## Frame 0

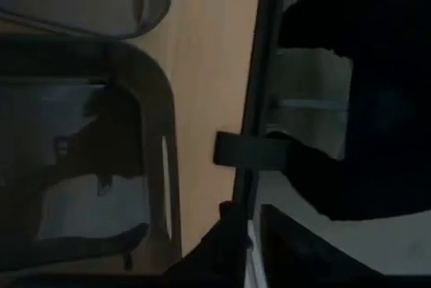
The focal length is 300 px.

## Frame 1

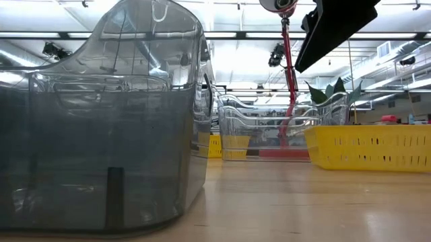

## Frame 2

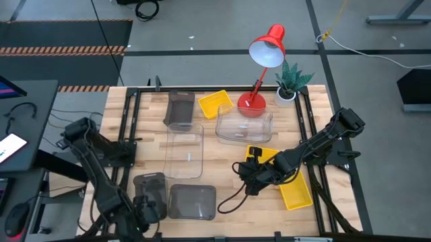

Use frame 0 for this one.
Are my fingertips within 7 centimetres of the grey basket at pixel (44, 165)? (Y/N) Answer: N
